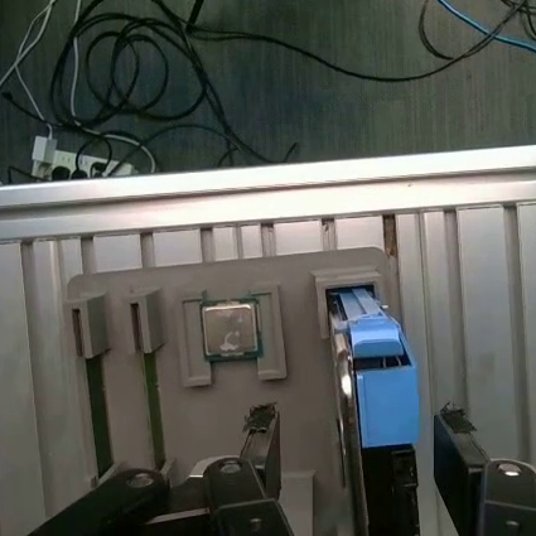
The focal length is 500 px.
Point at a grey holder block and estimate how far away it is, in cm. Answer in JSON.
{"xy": [86, 314], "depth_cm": 29.6}
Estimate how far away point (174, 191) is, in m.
0.325
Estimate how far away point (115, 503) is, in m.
0.093
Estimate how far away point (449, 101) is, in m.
1.160
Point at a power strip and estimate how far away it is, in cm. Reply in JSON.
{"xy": [47, 158], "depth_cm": 112.7}
